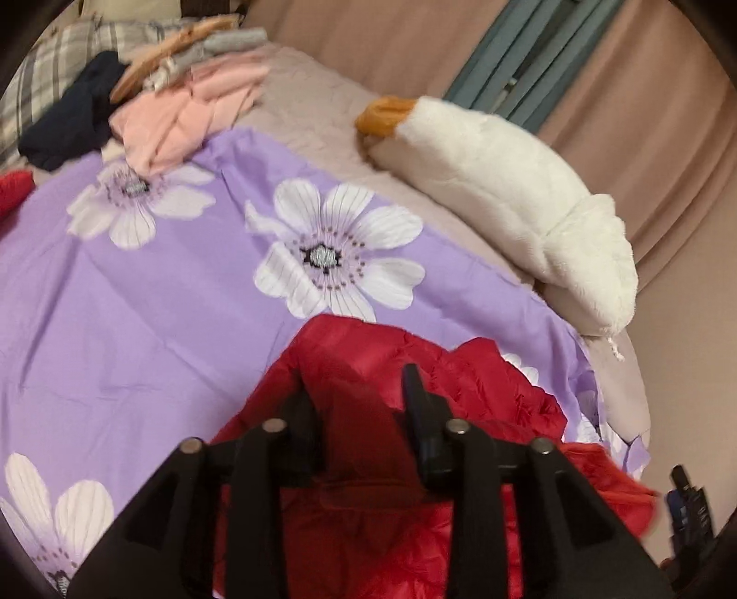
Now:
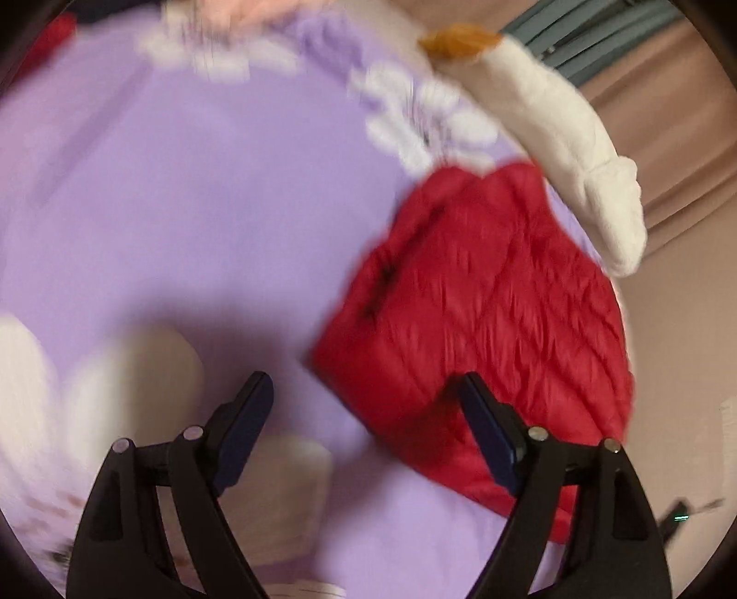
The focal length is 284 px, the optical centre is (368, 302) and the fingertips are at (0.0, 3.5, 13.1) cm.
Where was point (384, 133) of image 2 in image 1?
[272, 279]
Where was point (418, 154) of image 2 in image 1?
[307, 295]
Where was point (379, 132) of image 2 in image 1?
[266, 280]
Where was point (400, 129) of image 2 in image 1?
[289, 269]
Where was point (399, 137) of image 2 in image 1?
[288, 278]
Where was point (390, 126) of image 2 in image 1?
[280, 268]
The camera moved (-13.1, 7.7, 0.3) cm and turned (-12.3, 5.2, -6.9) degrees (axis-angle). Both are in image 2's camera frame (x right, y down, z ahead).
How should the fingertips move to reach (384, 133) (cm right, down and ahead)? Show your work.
Match in image 1: (272, 279)
Lens distortion: large, but it mostly cancels out here
Corrected for the turn = (272, 279) rotated by (12.3, -5.2, 6.9) degrees = (245, 199)
Shift in x = 245 - 384 = -139 px
Pixels from centre = 245 - 368 = -123 px
Depth = (focal length * move right - pixels from centre * move ahead) / shift = (284 * (-13.1) - (-123) * 0.3) / (-139) = (-3720.4 - (-36.9)) / (-139) = -3683.5 / (-139) = 26.5 cm
Right of the camera: about 1.7 cm
Down from the camera: about -18.1 cm
Offset = (right, down, depth) - fingertips = (1.7, -18.1, 26.5) - (0.0, 3.5, 13.1) = (1.7, -21.6, 13.4) cm
If I closed now, would that point be between the fingertips? no
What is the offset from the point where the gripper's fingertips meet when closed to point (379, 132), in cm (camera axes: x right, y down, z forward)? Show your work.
Match in image 1: (266, 280)
Lens distortion: large, but it mostly cancels out here
Corrected for the turn = (266, 280) rotated by (12.3, -5.2, 6.9) degrees = (238, 200)
Shift in x = 238 - 379 = -141 px
Pixels from centre = 238 - 368 = -130 px
Depth = (focal length * move right - pixels from centre * move ahead) / shift = (284 * (-13.1) - (-130) * 0.3) / (-141) = (-3720.4 - (-39)) / (-141) = -3681.4 / (-141) = 26.1 cm
Right of the camera: about 1.1 cm
Down from the camera: about -17.9 cm
Offset = (right, down, depth) - fingertips = (1.1, -17.9, 26.1) - (0.0, 3.5, 13.1) = (1.1, -21.4, 13.0) cm
If I closed now, would that point be between the fingertips? no
